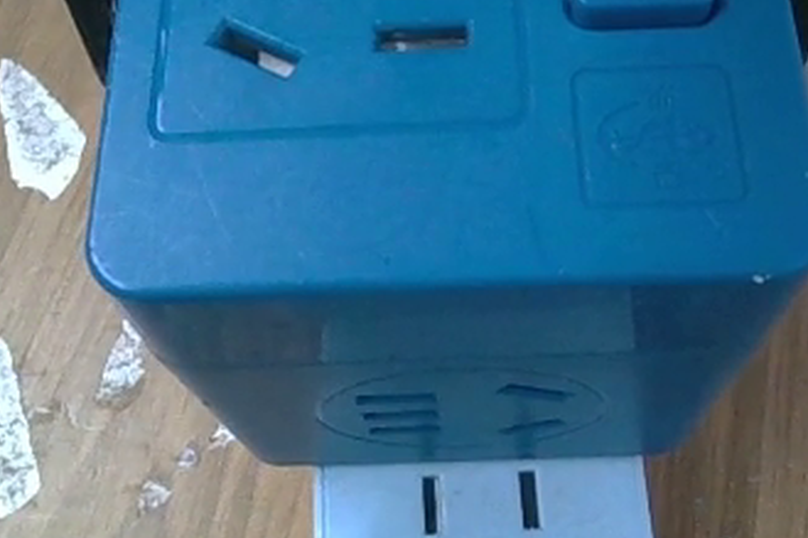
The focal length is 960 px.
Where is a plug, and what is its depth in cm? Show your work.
Position in the image: (465, 185)
Opposite edges: (102, 125), (803, 88)
Span in pixels = √((803 - 102)² + (125 - 88)²) = 702 px
Physical span ≈ 5.7 cm
Distance from the camera = focal length × physical span / span in pixels = 960 × 5.7 / 702 = 7.8 cm
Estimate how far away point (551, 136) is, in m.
0.077
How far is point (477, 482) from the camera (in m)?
0.125
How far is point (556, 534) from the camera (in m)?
0.122
